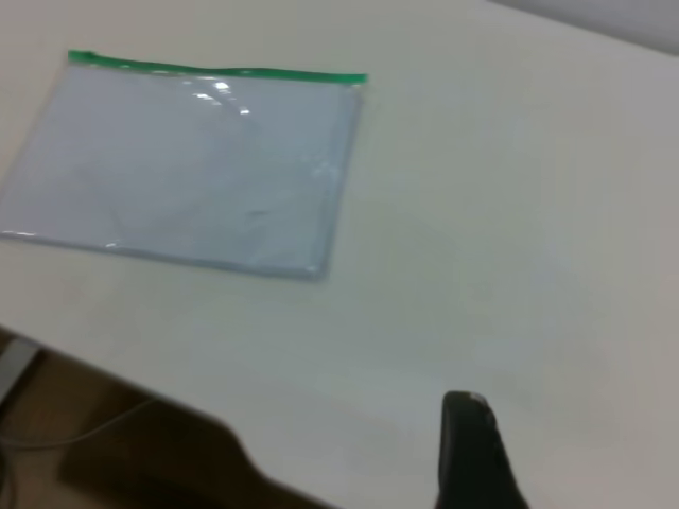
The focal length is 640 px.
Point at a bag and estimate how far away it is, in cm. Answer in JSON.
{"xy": [192, 159], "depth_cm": 62.2}
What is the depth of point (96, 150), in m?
0.625
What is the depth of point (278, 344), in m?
0.536
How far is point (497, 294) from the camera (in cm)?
56.3
